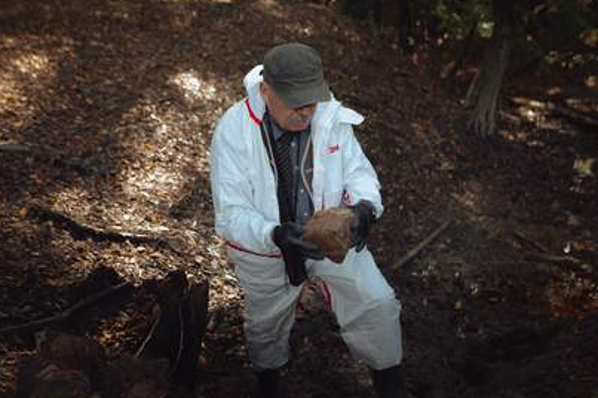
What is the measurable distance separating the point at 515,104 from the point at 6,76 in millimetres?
10942

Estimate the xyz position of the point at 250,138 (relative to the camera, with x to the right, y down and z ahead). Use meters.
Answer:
(-0.29, -0.35, 3.06)

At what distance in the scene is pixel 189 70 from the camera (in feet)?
29.7

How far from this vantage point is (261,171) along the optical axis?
313 centimetres

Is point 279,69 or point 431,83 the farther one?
point 431,83

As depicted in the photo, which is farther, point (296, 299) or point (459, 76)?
point (459, 76)

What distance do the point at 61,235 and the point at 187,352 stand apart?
2.12 m

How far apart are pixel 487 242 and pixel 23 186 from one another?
5.55 metres

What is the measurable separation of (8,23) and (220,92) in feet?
15.4

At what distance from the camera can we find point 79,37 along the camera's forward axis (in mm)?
9700

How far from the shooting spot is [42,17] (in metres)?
10.4

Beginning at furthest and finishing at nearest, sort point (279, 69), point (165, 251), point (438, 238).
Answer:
point (438, 238) > point (165, 251) > point (279, 69)

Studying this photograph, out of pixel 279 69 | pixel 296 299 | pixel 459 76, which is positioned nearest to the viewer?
pixel 279 69

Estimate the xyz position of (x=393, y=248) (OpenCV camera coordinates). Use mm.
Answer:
(1165, 614, 6558)

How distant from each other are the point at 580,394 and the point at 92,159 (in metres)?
5.66

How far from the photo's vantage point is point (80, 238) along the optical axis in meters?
5.11

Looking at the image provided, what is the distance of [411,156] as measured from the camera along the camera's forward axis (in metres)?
8.35

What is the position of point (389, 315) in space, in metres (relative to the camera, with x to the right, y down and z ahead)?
(0.57, 0.73, 3.35)

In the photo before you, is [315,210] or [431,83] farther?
[431,83]

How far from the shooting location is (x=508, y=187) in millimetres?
8414

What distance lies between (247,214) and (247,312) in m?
0.83

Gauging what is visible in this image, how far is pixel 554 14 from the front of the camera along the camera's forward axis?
29.6 feet

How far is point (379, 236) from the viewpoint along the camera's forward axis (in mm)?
6730
